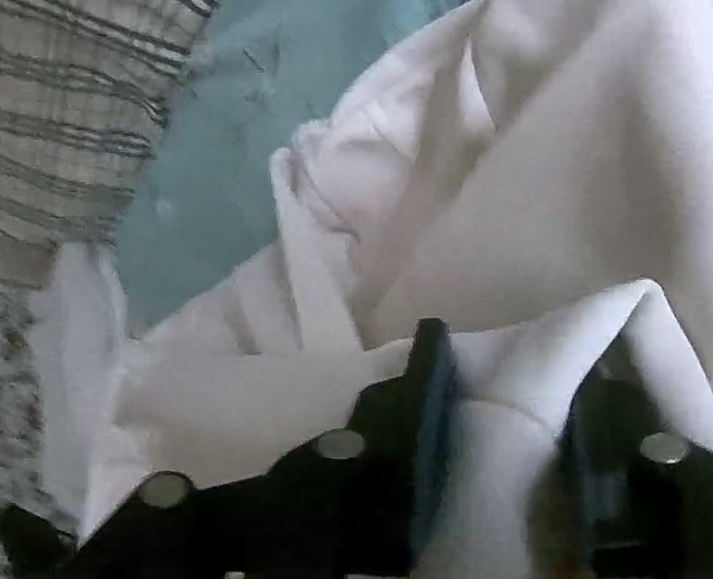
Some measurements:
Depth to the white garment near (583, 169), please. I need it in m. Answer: 0.117 metres.
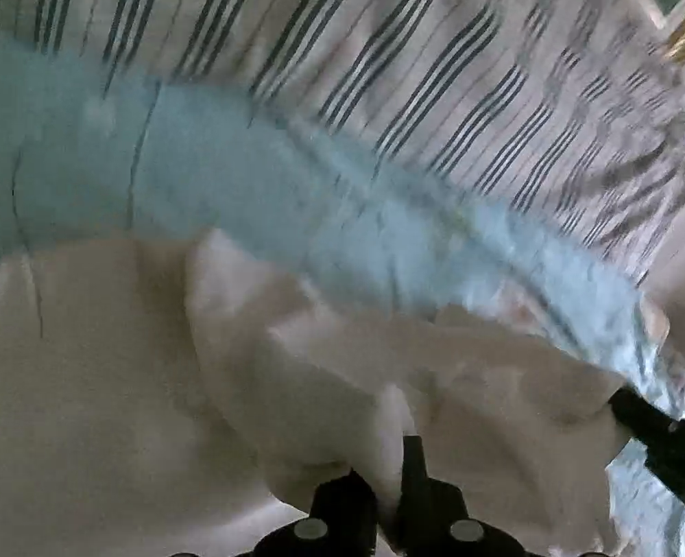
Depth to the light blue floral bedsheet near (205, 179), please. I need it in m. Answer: 0.308 metres.
